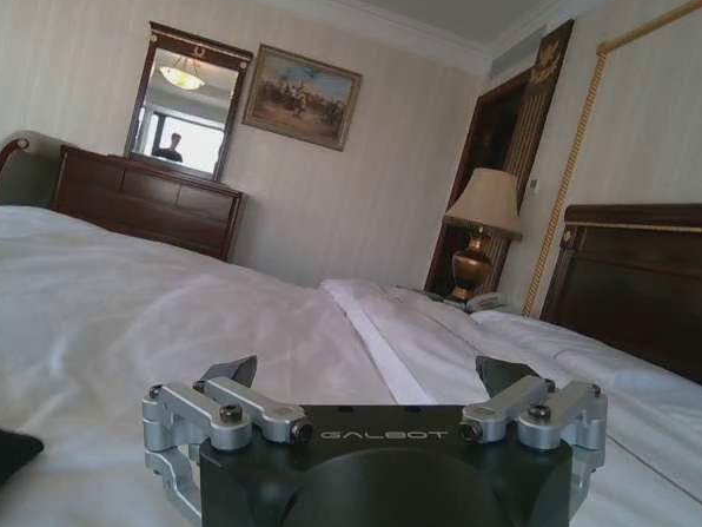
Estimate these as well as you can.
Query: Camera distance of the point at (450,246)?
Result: 3683 mm, roughly.
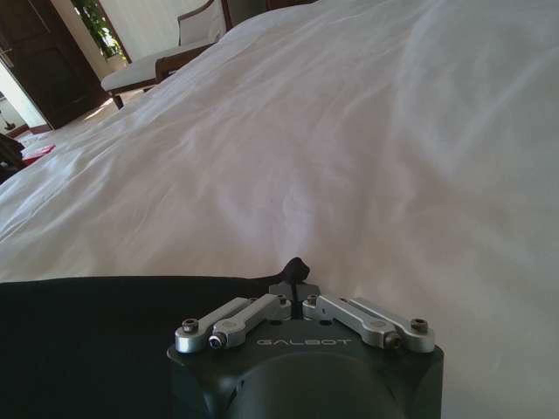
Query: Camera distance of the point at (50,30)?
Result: 4120 mm, roughly.
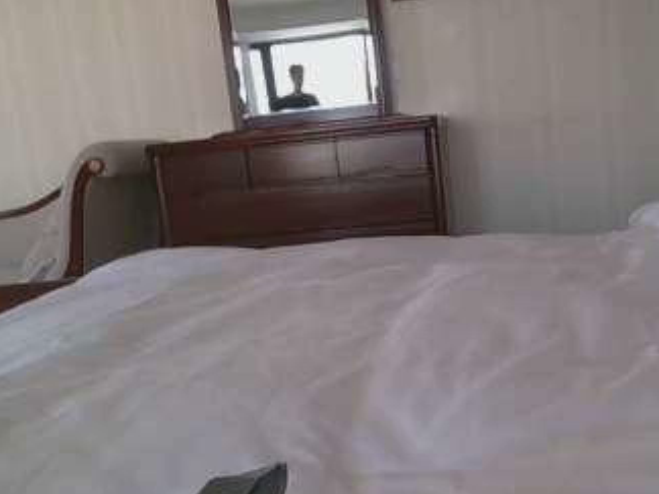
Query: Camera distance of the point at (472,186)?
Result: 3535 mm, roughly.
